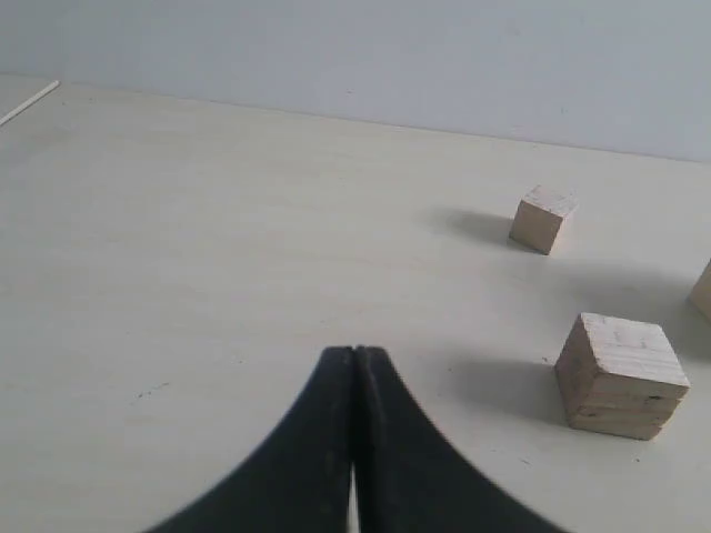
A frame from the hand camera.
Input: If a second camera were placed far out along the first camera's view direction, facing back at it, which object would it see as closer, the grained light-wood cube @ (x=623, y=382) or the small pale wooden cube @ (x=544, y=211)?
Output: the small pale wooden cube
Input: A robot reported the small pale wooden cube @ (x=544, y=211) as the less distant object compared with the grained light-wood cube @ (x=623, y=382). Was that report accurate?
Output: no
